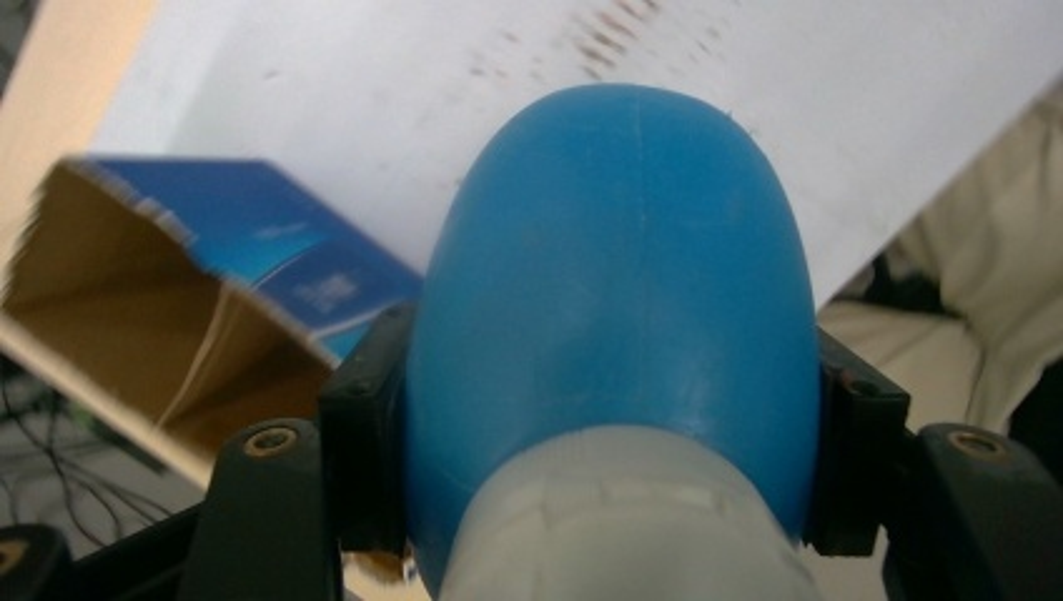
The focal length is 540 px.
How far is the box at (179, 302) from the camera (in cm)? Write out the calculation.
Actual span: about 18.3 cm
Edge pixels: (107, 399), (277, 172)
Span in the image = sqrt((277 - 107)^2 + (399 - 172)^2) = 284 px
Distance from the camera = focal length * actual span / span in the image = 540 * 18.3 / 284 = 34.8 cm
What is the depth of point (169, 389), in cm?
30.7
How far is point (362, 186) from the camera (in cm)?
40.4
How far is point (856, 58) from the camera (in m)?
0.349
